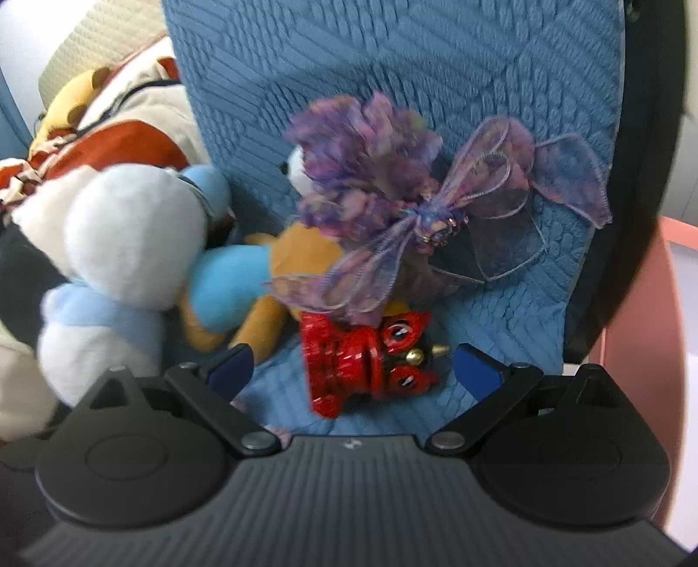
Who is nearer to the camera, the spot at pixel (347,533) or the shiny red toy @ (362,367)?
The spot at pixel (347,533).
What's the straight distance from the shiny red toy @ (362,367) over to the spot at pixel (408,58)?
18.0 centimetres.
depth of the spot at pixel (408,58)
15.9 centimetres.
How far away does the spot at pixel (237,151) sit from the point where this was shot?
27.0 centimetres.
Tell me if the spot at pixel (629,268) is nearer to the camera than 30 centimetres.
Yes.
Compared with the spot at pixel (391,124), is the spot at pixel (242,203) closer to the camera?
No.
How far into the scene is the spot at pixel (329,319), counting from the camera?
17.5 centimetres.
